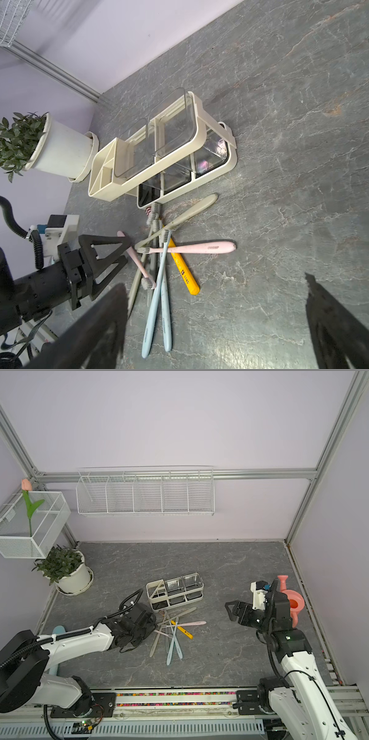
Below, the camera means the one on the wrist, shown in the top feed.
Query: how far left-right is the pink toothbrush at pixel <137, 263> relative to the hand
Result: 14.4 cm to the left
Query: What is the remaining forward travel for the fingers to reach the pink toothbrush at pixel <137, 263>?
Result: about 20.7 cm
